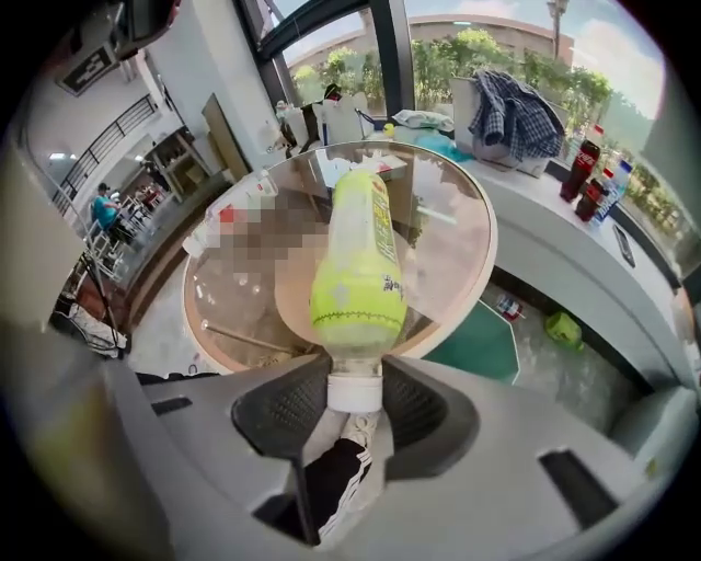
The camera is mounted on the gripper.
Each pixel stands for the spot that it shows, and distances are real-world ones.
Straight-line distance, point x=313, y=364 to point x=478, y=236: 23 cm.
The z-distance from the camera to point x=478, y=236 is 18 cm.
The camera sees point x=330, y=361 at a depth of 10 cm.
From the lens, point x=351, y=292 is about 10 cm away.
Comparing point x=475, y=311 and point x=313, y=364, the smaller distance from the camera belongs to point x=313, y=364.
